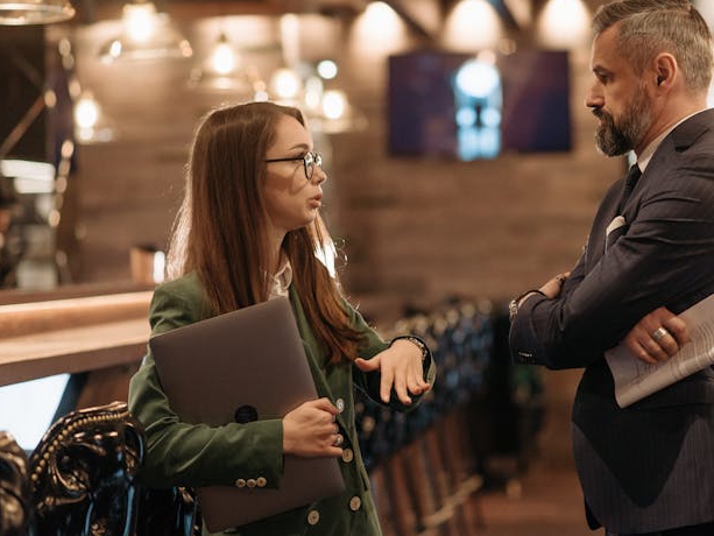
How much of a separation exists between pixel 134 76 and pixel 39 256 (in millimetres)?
1907

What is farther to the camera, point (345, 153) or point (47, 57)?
point (345, 153)

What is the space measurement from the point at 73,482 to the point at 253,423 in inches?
11.7

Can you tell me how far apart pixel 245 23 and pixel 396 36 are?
110 centimetres

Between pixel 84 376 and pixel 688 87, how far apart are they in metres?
2.00

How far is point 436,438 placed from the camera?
6.03m

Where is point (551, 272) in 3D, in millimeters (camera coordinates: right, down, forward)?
(1344, 28, 8243)

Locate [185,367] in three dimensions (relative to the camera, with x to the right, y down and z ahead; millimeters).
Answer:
(-254, 148, 1783)

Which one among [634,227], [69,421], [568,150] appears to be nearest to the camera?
[69,421]

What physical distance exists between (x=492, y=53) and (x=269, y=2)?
1.59m

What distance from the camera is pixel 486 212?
27.6ft

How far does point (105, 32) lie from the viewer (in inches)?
327

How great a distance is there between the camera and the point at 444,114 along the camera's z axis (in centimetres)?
838

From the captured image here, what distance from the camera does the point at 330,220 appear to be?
8.19 m

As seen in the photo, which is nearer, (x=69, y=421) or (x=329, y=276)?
(x=69, y=421)

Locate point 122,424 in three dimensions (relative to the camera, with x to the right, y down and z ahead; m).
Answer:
(-0.32, 0.22, 1.66)

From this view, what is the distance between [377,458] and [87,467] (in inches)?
96.0

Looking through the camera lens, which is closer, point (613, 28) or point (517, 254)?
point (613, 28)

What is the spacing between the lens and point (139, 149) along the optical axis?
26.5 feet

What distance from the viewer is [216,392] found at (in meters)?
1.80

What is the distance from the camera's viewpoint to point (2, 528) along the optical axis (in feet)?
4.52

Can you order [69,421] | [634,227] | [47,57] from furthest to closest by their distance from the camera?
[47,57] → [634,227] → [69,421]

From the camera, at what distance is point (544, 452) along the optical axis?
820 cm
